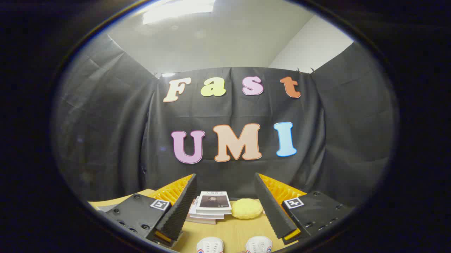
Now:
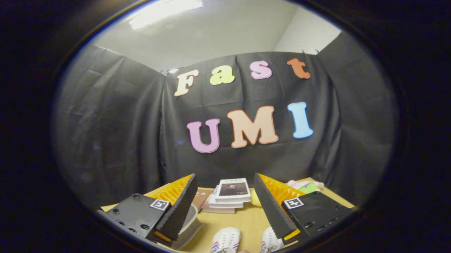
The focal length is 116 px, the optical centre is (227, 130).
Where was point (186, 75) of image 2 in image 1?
[178, 81]
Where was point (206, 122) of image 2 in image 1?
[191, 133]
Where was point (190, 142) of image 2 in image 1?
[173, 151]
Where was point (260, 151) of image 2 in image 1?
[242, 167]
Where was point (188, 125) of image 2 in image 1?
[172, 134]
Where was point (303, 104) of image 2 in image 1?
[290, 124]
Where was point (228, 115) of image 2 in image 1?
[214, 129]
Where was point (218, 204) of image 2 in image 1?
[199, 214]
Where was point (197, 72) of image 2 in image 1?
[190, 80]
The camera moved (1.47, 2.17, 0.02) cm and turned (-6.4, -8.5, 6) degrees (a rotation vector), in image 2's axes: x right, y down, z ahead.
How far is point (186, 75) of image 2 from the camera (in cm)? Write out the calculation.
Same point in image 1: (178, 81)
Lens distortion: too large to triangulate
Depth ≈ 105.8 cm
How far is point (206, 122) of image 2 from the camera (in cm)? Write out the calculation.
Same point in image 1: (191, 133)
Lens distortion: small
Without the rotation = (191, 133) rotated by (6.4, 8.5, -6) degrees = (209, 123)
Disparity in x = 209 − 206 = 3 px, too small to triangulate
Depth ≈ 95.1 cm
